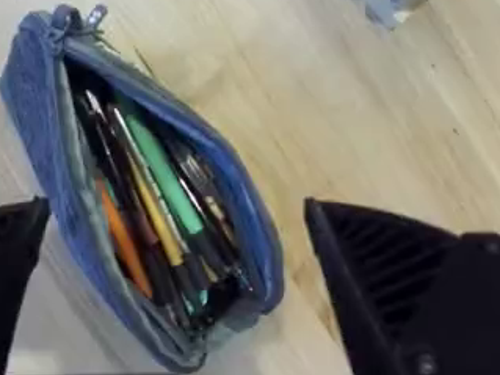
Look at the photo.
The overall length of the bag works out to twenty-three centimetres.
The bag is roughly ten centimetres across.
